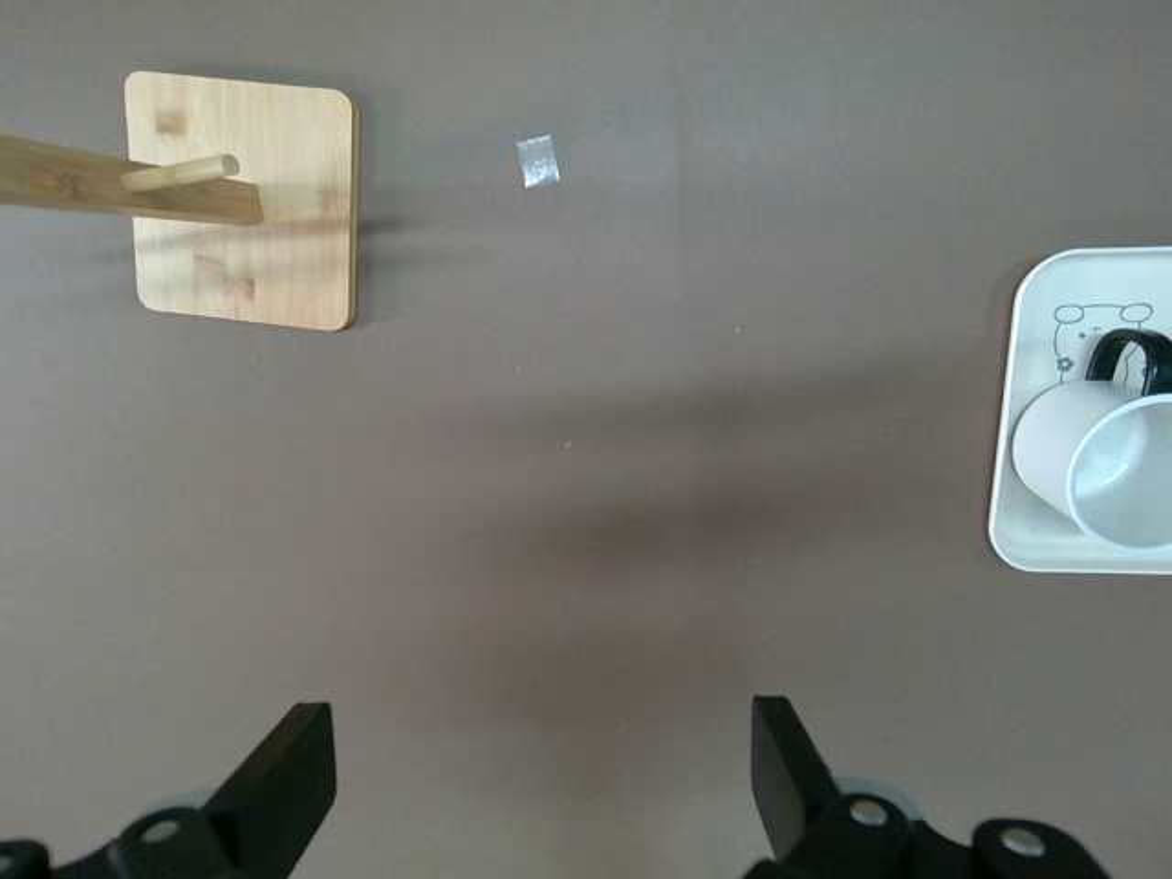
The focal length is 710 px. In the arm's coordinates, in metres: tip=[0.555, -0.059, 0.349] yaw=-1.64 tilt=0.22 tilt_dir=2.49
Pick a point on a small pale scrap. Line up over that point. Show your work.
Small pale scrap: pixel (539, 163)
Going straight down, the gripper lands at: (636, 402)
Offset right in the image ≈ -0.064 m
Offset up in the image ≈ 0.162 m
Image right, in the arm's axes = (cos(yaw), sin(yaw)) = (cos(-1.64), sin(-1.64)) = (-0.069, -0.998)
Image up, in the arm's axes = (-sin(yaw), cos(yaw)) = (0.998, -0.069)
Move = offset right × image right + offset up × image up = -0.064 × (-0.069, -0.998) + 0.162 × (0.998, -0.069) = (0.166, 0.053) m
Target = tip + move = (0.555, -0.059) + (0.166, 0.053) = (0.721, -0.006) m
Distance to move = √(0.166² + 0.053²) = 0.174 m
Lined up already (within 0.02 m)? 0.174 ≥ 0.02, so no
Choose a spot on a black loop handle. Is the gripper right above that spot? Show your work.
Black loop handle: pixel (1145, 343)
Going straight down, the gripper lands at: (636, 402)
Offset right in the image ≈ 0.296 m
Offset up in the image ≈ 0.050 m
Image right, in the arm's axes = (cos(yaw), sin(yaw)) = (cos(-1.64), sin(-1.64)) = (-0.069, -0.998)
Image up, in the arm's axes = (-sin(yaw), cos(yaw)) = (0.998, -0.069)
Move = offset right × image right + offset up × image up = 0.296 × (-0.069, -0.998) + 0.050 × (0.998, -0.069) = (0.029, -0.299) m
Target = tip + move = (0.555, -0.059) + (0.029, -0.299) = (0.584, -0.358) m
Distance to move = √(0.029² + (-0.299)²) = 0.300 m
Lined up (within 0.02 m)? 0.300 ≥ 0.02, so no
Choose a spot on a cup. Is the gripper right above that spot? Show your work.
Cup: pixel (1068, 425)
Going straight down, the gripper lands at: (636, 402)
Offset right in the image ≈ 0.264 m
Offset up in the image ≈ -0.001 m
Image right, in the arm's axes = (cos(yaw), sin(yaw)) = (cos(-1.64), sin(-1.64)) = (-0.069, -0.998)
Image up, in the arm's axes = (-sin(yaw), cos(yaw)) = (0.998, -0.069)
Move = offset right × image right + offset up × image up = 0.264 × (-0.069, -0.998) + (-0.001) × (0.998, -0.069) = (-0.019, -0.263) m
Target = tip + move = (0.555, -0.059) + (-0.019, -0.263) = (0.536, -0.322) m
Distance to move = √((-0.019)² + (-0.263)²) = 0.264 m
Lined up (within 0.02 m)? 0.264 ≥ 0.02, so no
